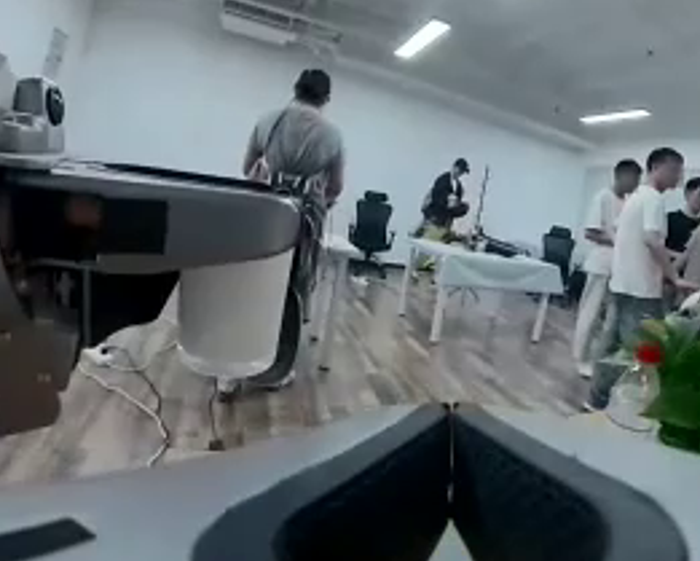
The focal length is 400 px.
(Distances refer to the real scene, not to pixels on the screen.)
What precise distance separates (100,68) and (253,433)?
5032mm

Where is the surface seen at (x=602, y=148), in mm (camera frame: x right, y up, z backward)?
(3872, 1985, -5227)

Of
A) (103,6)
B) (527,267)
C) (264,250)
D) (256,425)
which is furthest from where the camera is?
(103,6)

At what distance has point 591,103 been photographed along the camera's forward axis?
5305 millimetres

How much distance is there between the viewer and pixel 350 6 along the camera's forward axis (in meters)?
4.525

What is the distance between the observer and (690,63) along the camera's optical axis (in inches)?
133.23

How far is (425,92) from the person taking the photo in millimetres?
5213

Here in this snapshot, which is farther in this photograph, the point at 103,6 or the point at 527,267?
the point at 103,6

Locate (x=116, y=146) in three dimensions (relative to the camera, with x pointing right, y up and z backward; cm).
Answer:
(-295.0, 152.6, -474.1)

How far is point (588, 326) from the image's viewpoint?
2650 mm

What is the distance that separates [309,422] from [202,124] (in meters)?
4.248

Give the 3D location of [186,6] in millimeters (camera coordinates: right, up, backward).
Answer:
(-2291, 3357, -4517)

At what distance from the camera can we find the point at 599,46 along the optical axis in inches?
154.53

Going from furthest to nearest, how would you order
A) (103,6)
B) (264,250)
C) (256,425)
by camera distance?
1. (103,6)
2. (256,425)
3. (264,250)

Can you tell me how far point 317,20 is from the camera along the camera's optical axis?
4.126 metres

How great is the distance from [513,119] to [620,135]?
1.843 meters

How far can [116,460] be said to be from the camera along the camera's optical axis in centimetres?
145.5

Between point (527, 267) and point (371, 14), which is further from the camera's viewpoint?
point (371, 14)

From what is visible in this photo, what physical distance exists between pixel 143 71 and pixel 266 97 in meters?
1.615

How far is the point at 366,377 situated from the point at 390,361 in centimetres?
33.1

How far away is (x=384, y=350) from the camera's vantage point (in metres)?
2.974

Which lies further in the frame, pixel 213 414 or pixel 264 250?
pixel 213 414

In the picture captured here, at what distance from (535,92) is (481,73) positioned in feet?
3.147
